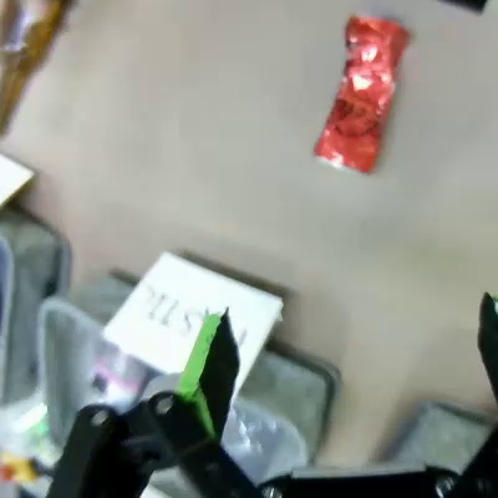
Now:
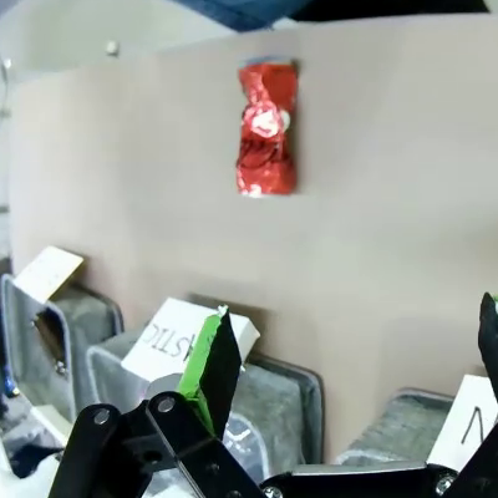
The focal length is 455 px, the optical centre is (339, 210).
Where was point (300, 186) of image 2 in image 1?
[381, 168]
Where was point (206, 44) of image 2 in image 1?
out of view
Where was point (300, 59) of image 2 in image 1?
[414, 29]
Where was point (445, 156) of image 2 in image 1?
out of view
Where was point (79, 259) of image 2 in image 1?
[27, 173]
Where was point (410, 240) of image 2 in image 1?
[484, 253]
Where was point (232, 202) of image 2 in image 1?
[278, 159]
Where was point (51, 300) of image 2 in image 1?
out of view
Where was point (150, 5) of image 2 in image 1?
out of view
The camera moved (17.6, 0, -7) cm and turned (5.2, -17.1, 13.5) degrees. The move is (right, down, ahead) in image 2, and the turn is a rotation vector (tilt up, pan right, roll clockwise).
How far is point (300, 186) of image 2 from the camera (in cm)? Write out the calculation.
Match in image 1: (381, 168)
Lens distortion: small
Corrected for the turn = (381, 168) rotated by (-5.2, 17.1, -13.5) degrees = (517, 182)
Disparity in x = 517 − 300 = 217 px
Pixels from centre = 517 − 339 = 178 px
Depth = (focal length × move right − pixels from centre × move ahead) / disparity = (455 × 17.6 − 178 × (-7)) / 217 = (8008 − (-1246)) / 217 = 9254 / 217 = 42.6 cm
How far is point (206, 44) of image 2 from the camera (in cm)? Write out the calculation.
Match in image 1: out of view, so can't triangulate
Depth ≈ 48.4 cm
